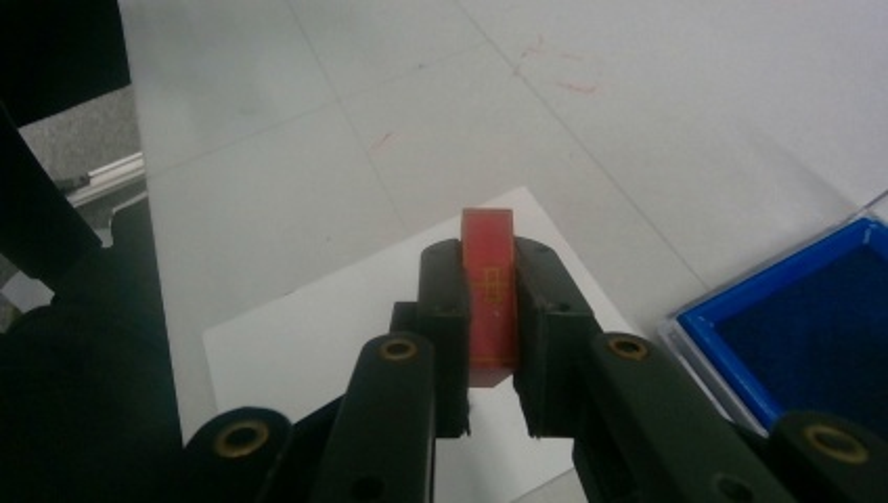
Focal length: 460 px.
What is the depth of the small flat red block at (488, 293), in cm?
10.2
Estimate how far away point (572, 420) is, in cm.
7.8
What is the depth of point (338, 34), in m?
0.272
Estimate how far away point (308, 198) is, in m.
0.214
